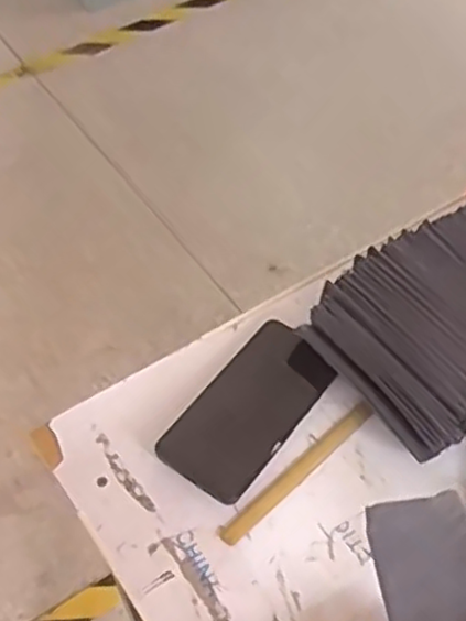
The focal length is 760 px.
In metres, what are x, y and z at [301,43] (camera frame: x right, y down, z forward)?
(0.179, -0.683, 2.092)

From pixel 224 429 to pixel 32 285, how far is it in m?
1.255

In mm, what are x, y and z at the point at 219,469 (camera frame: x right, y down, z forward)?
(-10, 123, 571)

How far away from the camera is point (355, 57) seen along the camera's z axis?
6.912ft

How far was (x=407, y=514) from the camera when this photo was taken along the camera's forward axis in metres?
0.325

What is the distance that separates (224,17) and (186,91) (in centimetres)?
32.8

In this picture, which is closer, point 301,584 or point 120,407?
point 301,584

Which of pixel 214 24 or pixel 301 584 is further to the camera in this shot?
pixel 214 24

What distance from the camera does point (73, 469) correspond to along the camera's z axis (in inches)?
23.16

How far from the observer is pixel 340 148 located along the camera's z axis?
1947 mm

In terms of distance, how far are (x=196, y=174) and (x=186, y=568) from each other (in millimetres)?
1487

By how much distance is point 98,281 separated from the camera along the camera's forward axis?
181.8cm

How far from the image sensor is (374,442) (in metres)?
0.605

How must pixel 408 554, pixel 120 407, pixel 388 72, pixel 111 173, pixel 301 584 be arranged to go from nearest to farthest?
pixel 408 554 < pixel 301 584 < pixel 120 407 < pixel 111 173 < pixel 388 72

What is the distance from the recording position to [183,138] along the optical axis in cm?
195.4

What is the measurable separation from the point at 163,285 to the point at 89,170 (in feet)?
1.068

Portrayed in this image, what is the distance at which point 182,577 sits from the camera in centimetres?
53.6

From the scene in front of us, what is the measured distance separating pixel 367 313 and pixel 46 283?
126.8 cm

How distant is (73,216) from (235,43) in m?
0.642

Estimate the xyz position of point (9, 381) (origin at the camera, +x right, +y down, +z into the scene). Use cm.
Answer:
(-49.9, 16.2, 169.4)

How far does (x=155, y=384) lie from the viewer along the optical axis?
2.046ft

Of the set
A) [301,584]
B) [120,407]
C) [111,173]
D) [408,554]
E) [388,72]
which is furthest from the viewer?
[388,72]
